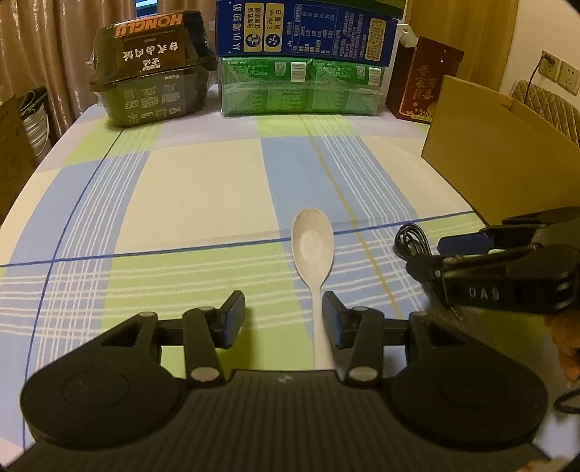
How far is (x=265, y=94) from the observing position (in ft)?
1.192

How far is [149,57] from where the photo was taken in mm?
280

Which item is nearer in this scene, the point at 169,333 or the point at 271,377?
the point at 271,377

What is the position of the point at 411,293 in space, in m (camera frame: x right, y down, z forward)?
(0.098, 0.049, 0.192)

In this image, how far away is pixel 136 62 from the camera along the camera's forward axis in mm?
275

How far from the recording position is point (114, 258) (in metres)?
0.194

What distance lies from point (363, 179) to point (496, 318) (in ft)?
0.660

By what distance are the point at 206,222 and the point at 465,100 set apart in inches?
12.34

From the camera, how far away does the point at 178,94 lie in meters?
0.343

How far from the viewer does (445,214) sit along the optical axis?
262 mm

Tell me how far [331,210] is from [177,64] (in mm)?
290

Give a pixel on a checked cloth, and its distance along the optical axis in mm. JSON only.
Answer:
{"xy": [203, 203], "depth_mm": 245}

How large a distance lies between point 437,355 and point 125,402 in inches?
3.14

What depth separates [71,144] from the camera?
1.057ft

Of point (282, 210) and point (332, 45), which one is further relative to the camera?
point (332, 45)

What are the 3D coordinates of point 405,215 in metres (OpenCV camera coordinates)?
(0.120, -0.015, 0.254)

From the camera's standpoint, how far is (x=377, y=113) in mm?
440

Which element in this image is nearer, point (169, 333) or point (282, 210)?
point (169, 333)
